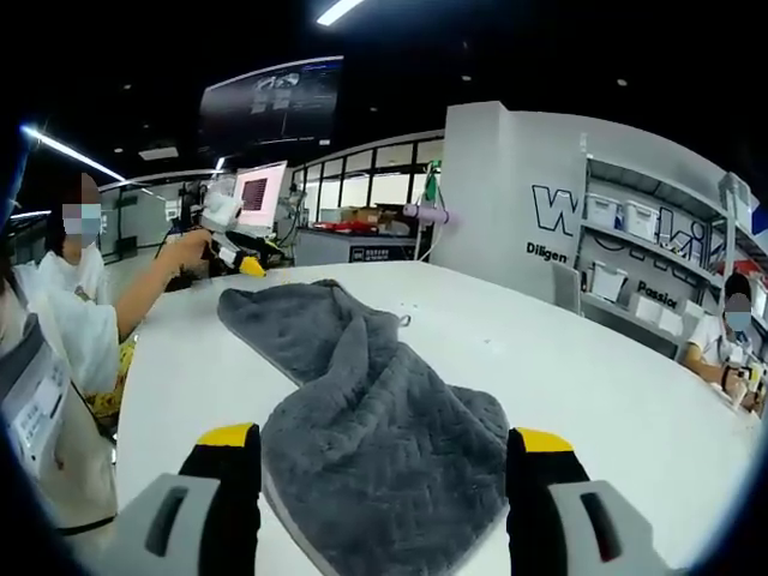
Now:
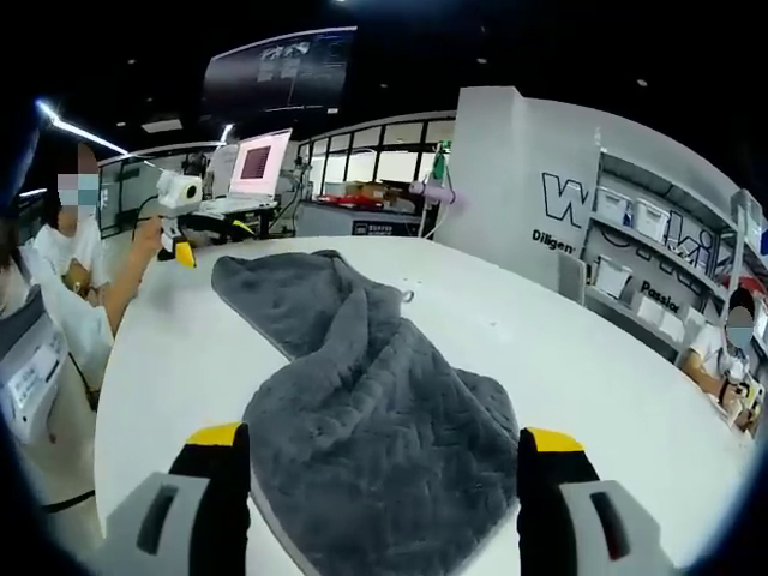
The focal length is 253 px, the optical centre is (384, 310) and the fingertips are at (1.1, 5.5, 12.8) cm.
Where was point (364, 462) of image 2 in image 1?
[370, 471]
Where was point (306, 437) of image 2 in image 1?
[317, 451]
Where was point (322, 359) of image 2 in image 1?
[328, 383]
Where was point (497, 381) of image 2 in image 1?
[491, 395]
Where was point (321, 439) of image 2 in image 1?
[330, 453]
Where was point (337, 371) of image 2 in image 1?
[342, 393]
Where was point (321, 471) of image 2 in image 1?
[331, 479]
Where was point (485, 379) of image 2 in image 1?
[479, 394]
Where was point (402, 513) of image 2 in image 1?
[405, 513]
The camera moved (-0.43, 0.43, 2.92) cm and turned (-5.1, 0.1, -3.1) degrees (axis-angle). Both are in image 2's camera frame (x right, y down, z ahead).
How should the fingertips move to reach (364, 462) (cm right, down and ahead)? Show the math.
Match in image 1: (370, 471)
Lens distortion: too large to triangulate
Depth by eye ≈ 17.0 cm
Right of the camera ≈ -1.6 cm
Down from the camera ≈ 11.8 cm
From the fingertips = (right, down, depth) - fingertips = (-1.6, 11.8, 17.0) - (1.1, 5.5, 12.8) = (-2.7, 6.3, 4.2) cm
Would closing now pinch that exact spot? no
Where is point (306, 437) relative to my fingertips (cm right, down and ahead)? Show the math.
Match in image 1: (317, 451)
Lens distortion: too large to triangulate
Depth by eye ≈ 16.5 cm
Right of the camera ≈ -5.8 cm
Down from the camera ≈ 9.4 cm
From the fingertips = (right, down, depth) - fingertips = (-5.8, 9.4, 16.5) - (1.1, 5.5, 12.8) = (-6.9, 3.9, 3.7) cm
Would closing now pinch that exact spot? no
